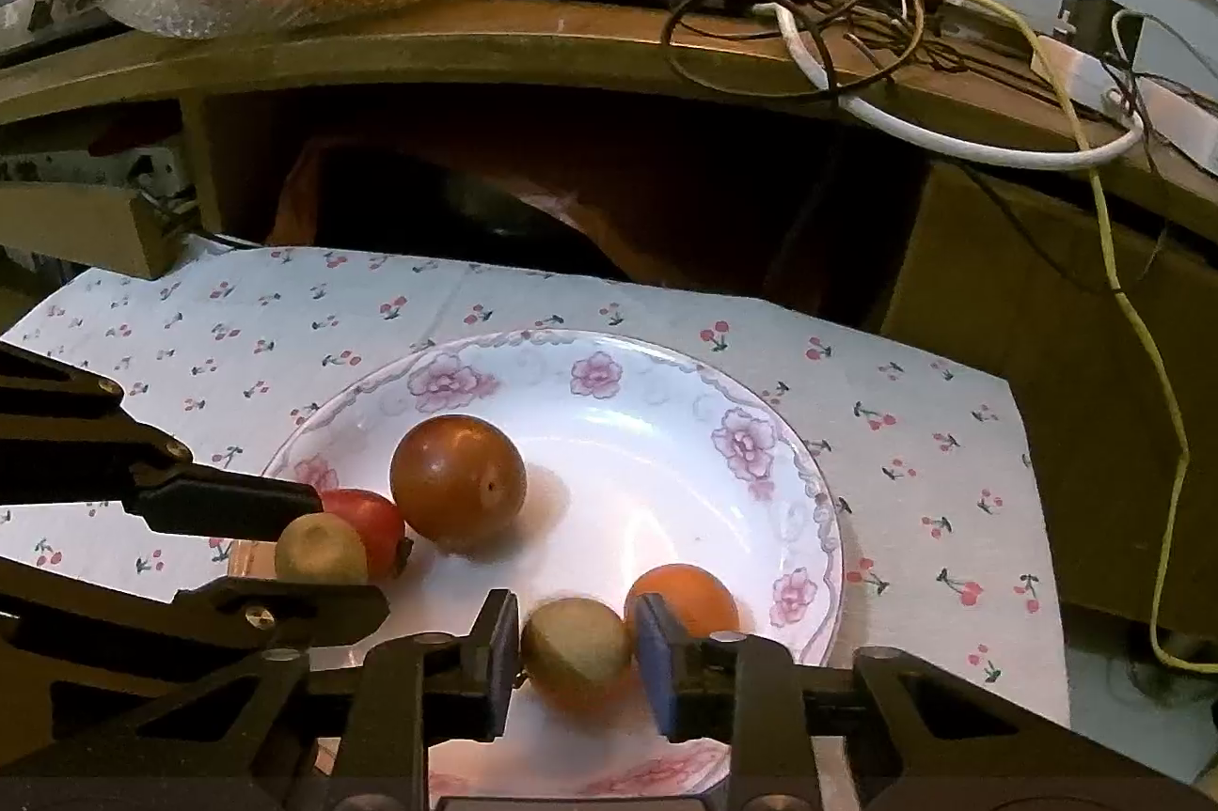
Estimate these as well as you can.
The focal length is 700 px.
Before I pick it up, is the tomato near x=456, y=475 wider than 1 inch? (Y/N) Y.
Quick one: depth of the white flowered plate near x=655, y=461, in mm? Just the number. 245
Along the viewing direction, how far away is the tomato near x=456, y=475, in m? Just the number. 0.202
